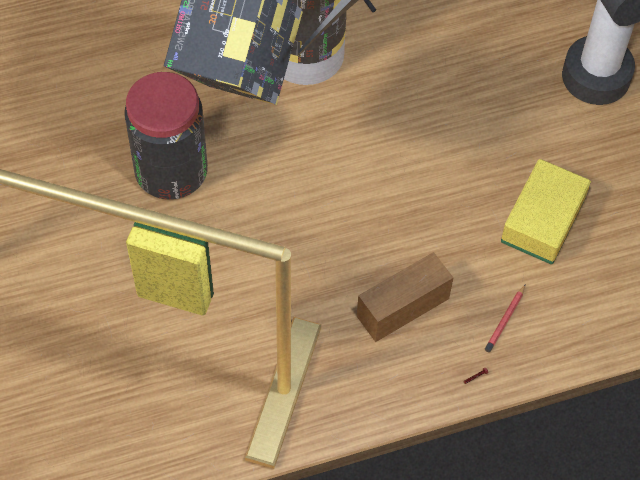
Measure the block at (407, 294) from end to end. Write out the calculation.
Real span ≈ 10.2 cm
Edge pixels: (361, 322), (447, 271)
Apparent span = √((447 - 361)² + (322 - 271)²) = 100 px
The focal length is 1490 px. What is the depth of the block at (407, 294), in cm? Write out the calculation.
Depth = focal length × real span / apparent span = 1490 × 10.2 / 100 = 152.0 cm
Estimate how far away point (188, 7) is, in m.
1.267
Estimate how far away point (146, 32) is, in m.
1.711
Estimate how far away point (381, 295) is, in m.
1.497
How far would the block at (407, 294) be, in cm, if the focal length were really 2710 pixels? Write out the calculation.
Depth = focal length × real span / apparent span = 2710 × 10.2 / 100 = 276.4 cm
